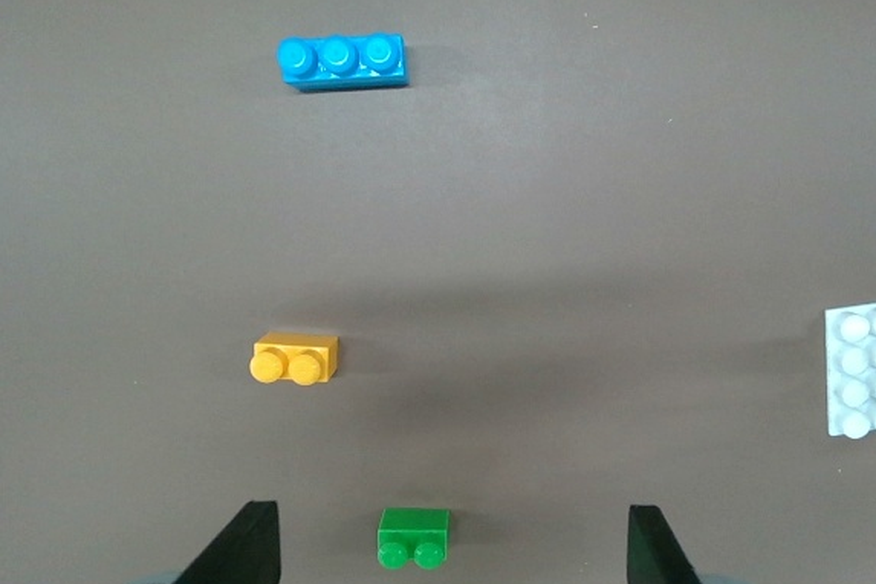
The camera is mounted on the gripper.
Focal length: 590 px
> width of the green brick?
around 4.4 centimetres
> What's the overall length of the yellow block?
around 6.8 centimetres
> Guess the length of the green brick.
around 6.2 centimetres
